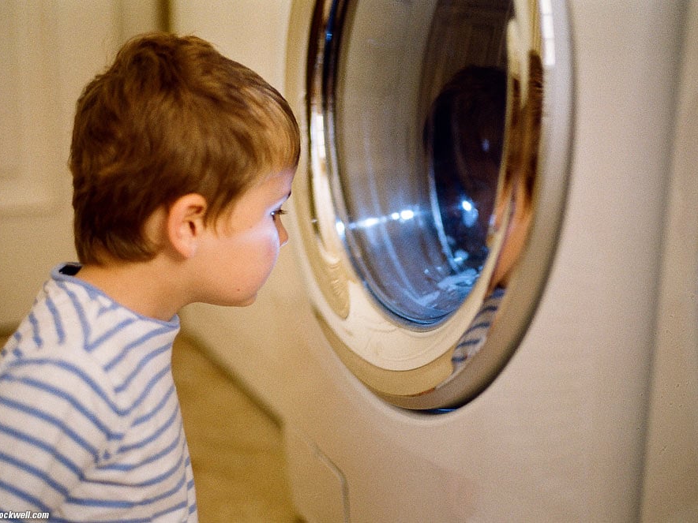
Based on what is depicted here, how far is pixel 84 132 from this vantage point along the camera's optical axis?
2.06 ft

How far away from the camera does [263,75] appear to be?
1.06 m

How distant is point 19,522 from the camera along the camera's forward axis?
0.52m

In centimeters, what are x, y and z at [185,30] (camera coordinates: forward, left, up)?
(167, 40, 57)

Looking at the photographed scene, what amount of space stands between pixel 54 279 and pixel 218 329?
1100 millimetres

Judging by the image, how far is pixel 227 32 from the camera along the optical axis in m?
1.31

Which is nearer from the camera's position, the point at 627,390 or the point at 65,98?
the point at 627,390

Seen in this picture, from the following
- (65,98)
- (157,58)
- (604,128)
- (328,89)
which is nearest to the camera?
(604,128)

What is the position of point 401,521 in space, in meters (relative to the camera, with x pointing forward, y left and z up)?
(0.71, -0.05, -0.27)

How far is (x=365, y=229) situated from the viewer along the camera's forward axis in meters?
0.82

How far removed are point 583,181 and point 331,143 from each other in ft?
1.32

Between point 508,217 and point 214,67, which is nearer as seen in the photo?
point 508,217

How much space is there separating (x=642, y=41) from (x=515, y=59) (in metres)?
0.09

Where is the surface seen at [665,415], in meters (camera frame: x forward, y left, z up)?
(0.44, -0.21, -0.10)

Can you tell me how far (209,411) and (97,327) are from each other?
934 millimetres

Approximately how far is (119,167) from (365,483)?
432 millimetres

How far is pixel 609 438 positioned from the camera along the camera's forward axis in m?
0.49

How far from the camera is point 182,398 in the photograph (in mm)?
1511

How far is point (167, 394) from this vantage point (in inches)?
25.2

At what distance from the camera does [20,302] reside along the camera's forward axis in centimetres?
189

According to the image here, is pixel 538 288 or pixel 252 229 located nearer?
pixel 538 288

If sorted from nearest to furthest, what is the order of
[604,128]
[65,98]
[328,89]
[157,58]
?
1. [604,128]
2. [157,58]
3. [328,89]
4. [65,98]

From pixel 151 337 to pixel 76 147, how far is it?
194 millimetres
